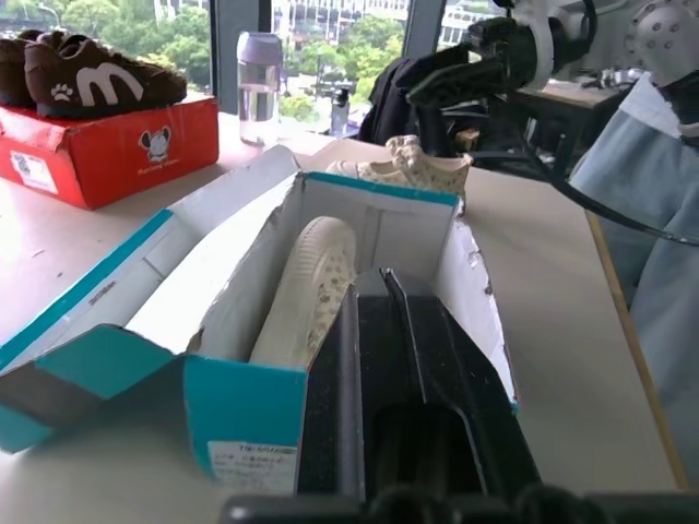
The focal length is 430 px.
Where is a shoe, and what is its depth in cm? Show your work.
Position in the image: (81, 79)
Opposite edges: (25, 76), (182, 76)
Apparent size = 182 - 25 = 157 px
True size: about 14.3 cm
Depth = focal length * true size / apparent size = 430 * 14.3 / 157 = 39.2 cm
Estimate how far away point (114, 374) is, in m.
0.175
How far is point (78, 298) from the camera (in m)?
0.261
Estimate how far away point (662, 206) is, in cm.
68.9
